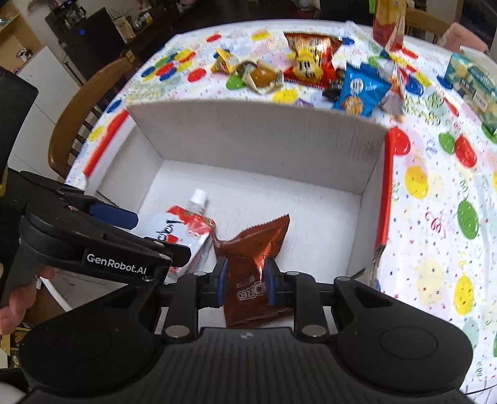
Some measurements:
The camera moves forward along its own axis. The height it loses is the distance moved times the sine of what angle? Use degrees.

62

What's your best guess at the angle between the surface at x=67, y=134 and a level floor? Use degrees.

84

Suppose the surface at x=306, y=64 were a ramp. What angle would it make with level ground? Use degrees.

57

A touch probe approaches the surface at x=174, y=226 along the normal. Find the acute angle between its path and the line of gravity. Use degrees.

13

